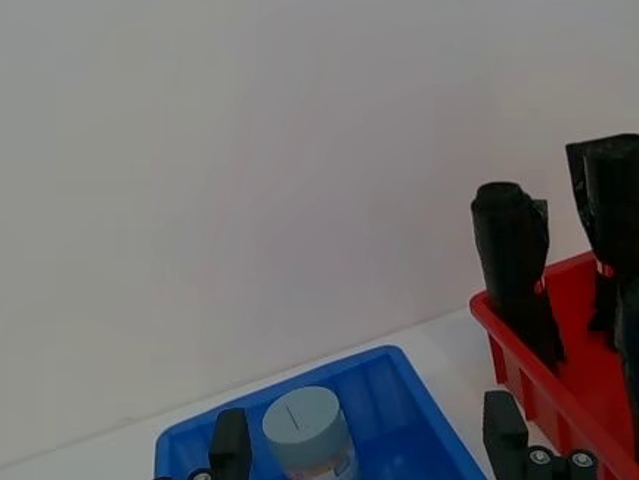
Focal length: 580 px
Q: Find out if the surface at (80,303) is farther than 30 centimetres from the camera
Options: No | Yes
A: Yes
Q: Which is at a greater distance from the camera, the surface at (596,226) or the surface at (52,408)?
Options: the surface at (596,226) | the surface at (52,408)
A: the surface at (52,408)
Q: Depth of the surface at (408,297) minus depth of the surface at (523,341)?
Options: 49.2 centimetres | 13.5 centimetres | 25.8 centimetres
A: 13.5 centimetres
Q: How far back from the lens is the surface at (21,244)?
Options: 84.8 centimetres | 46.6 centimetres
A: 46.6 centimetres
